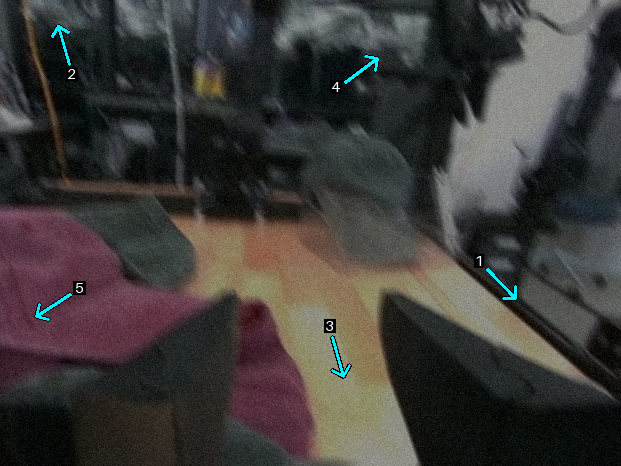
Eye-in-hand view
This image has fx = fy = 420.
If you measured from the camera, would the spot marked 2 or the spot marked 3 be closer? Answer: spot marked 3
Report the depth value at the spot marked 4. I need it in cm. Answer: 322.2
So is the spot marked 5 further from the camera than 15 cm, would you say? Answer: Yes.
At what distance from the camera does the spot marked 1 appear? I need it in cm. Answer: 56.1
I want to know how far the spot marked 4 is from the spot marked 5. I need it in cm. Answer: 332.7
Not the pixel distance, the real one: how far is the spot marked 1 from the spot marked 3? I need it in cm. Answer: 30.2
